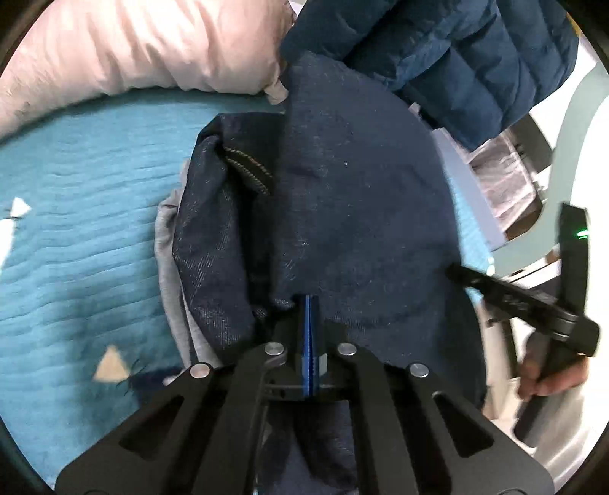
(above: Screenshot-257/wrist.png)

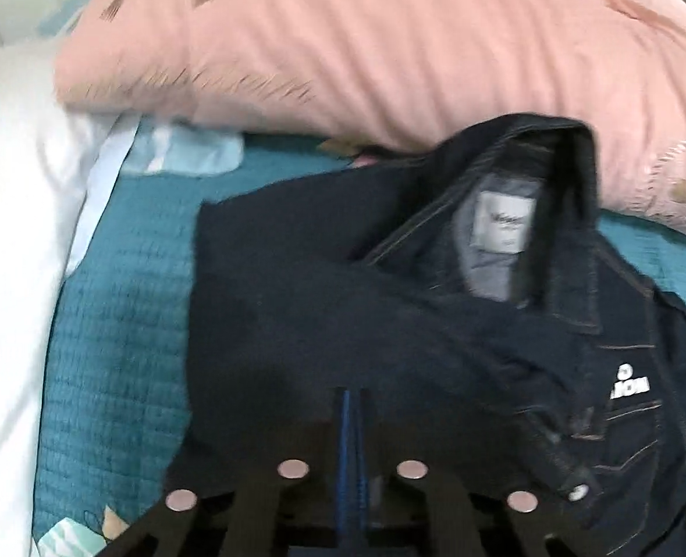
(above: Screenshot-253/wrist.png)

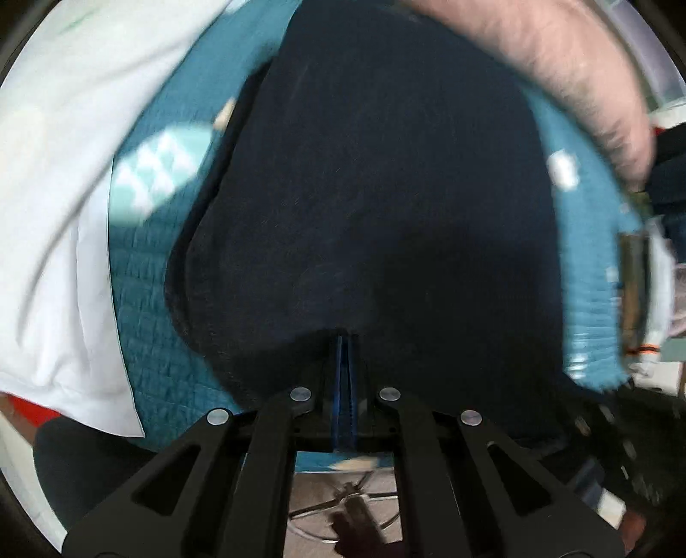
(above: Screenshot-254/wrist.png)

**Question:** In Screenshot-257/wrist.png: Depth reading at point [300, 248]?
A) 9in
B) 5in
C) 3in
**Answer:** B)

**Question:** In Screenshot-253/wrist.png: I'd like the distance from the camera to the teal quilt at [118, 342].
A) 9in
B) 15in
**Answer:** A)

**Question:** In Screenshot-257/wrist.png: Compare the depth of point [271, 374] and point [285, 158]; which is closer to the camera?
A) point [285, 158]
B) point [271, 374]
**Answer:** B)

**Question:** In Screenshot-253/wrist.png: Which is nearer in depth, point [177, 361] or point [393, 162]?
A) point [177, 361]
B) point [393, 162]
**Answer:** A)

